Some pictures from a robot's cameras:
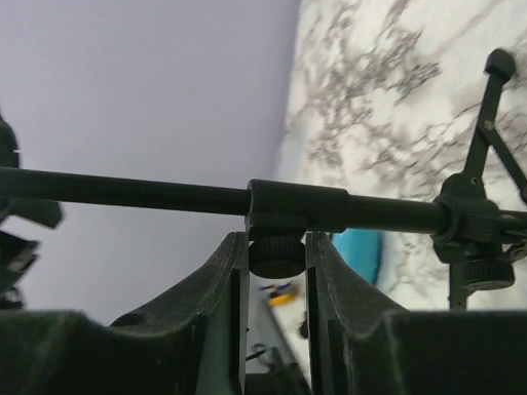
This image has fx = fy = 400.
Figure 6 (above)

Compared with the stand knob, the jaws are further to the left in the image.
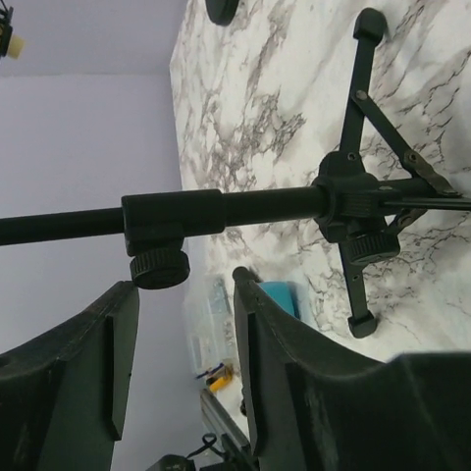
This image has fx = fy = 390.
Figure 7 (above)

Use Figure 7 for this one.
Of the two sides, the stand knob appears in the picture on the left.
